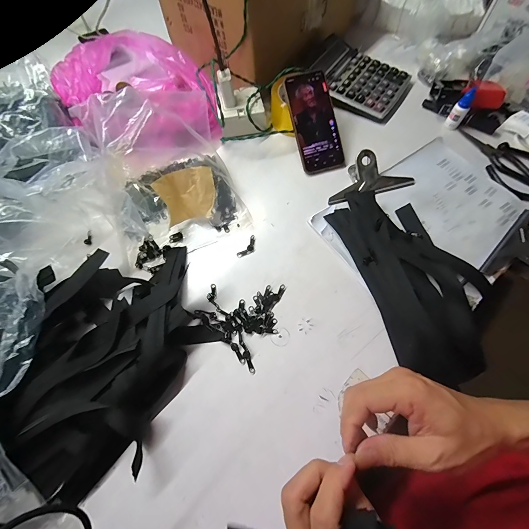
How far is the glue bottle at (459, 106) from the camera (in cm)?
51.9
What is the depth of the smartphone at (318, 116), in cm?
50.5
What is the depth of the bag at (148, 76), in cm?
55.0
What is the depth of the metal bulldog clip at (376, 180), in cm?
47.6
